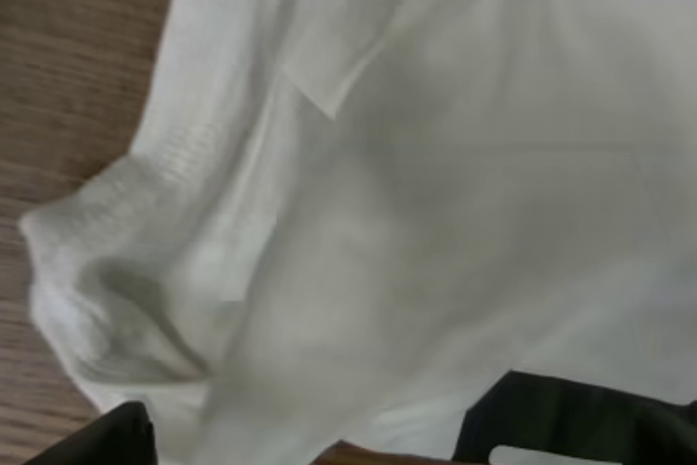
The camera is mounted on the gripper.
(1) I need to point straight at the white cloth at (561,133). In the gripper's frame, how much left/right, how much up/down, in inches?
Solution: right by 1.9 in, up by 0.8 in
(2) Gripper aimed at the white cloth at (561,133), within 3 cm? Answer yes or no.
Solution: no
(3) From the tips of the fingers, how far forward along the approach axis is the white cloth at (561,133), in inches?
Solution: 3.6 in
